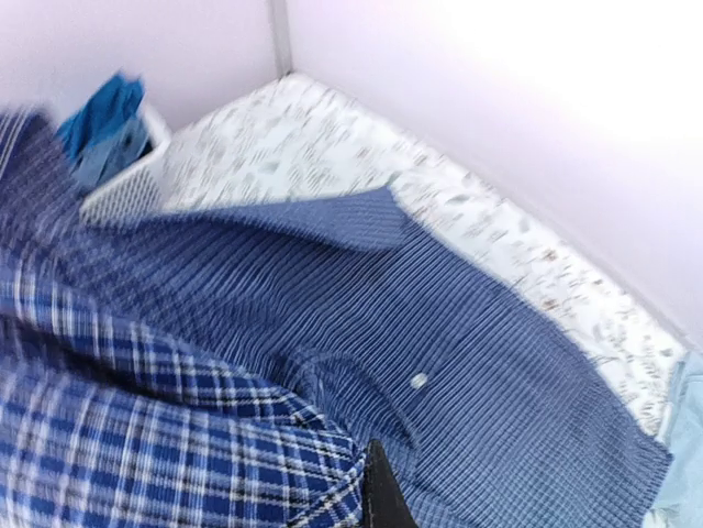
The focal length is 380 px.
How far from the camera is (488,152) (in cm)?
51.1

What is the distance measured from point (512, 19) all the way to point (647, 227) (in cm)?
30.2

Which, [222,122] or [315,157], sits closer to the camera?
[315,157]

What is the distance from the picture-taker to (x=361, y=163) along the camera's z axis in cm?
55.0

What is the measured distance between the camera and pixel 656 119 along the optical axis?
29.0cm

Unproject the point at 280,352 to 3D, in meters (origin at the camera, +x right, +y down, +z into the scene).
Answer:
(-0.075, 0.093, 0.373)

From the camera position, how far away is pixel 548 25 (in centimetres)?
32.3

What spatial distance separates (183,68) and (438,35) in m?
0.463

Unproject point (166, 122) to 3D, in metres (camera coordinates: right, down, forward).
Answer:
(-0.366, -0.272, 0.636)

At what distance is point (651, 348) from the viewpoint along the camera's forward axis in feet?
1.220

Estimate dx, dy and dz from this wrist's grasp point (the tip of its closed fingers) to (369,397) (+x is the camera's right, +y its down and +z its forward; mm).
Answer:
(14, 81, 260)

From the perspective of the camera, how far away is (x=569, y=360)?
362mm

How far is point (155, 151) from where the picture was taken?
1.448ft

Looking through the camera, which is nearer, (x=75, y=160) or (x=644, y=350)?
(x=644, y=350)

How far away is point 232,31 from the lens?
605 mm

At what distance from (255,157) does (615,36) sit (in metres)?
0.520

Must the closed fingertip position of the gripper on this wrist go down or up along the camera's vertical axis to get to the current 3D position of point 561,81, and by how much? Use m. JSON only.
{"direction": "up", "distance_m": 0.262}

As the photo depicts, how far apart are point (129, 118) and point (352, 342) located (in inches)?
19.03

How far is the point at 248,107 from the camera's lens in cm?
64.8

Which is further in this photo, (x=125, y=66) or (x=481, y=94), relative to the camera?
(x=125, y=66)

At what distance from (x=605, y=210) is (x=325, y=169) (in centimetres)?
39.8

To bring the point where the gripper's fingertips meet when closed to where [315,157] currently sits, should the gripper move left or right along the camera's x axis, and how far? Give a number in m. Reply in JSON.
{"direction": "left", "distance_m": 0.059}

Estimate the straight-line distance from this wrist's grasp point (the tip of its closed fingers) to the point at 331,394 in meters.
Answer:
0.274

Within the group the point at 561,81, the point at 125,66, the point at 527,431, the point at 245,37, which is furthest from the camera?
the point at 245,37

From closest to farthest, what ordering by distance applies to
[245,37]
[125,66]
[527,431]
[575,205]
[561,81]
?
[527,431], [561,81], [575,205], [125,66], [245,37]

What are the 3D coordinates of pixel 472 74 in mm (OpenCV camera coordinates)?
(161, -253, 445)

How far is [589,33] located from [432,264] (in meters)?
0.329
